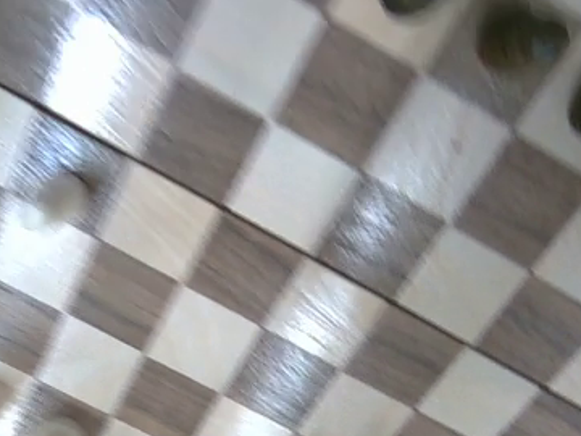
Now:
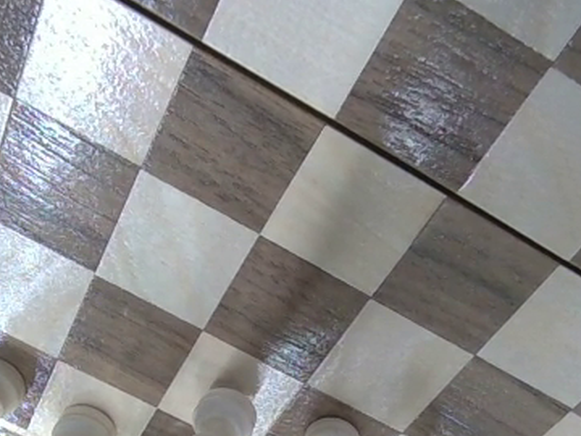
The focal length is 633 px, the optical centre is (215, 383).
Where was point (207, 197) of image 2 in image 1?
[226, 303]
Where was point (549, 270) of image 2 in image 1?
[460, 351]
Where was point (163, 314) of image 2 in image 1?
[192, 382]
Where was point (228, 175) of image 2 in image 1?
[241, 288]
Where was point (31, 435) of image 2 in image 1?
out of view
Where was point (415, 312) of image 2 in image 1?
[371, 380]
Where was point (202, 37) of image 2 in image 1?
[225, 204]
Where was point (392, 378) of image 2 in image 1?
[358, 427]
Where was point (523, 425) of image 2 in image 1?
out of view
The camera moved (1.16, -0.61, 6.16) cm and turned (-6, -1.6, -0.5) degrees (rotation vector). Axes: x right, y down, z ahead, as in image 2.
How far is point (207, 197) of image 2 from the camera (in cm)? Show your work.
Same point in image 1: (226, 303)
Lens distortion: small
Without the rotation = (226, 303) rotated by (6, 1.6, 0.5) degrees = (245, 235)
Parallax in x = 245 - 207 = 38 px
Pixels from centre = 245 - 215 = 30 px
Depth = (focal length × move right - pixels from centre × move ahead) / parallax = (633 × 1.16 - 30 × 6.16) / 38 = (734.28 - 184.8) / 38 = 549.48 / 38 = 14.5 cm
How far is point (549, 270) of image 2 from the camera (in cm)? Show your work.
Same point in image 1: (460, 351)
Lens distortion: small
Without the rotation = (460, 351) rotated by (6, 1.6, 0.5) degrees = (484, 285)
Parallax in x = 484 - 549 = -65 px
Pixels from centre = 484 - 215 = 269 px
Depth = (focal length × move right - pixels from centre × move ahead) / parallax = (633 × 1.16 - 269 × 6.16) / (-65) = (734.28 - 1657.04) / (-65) = -922.76 / (-65) = 14.2 cm
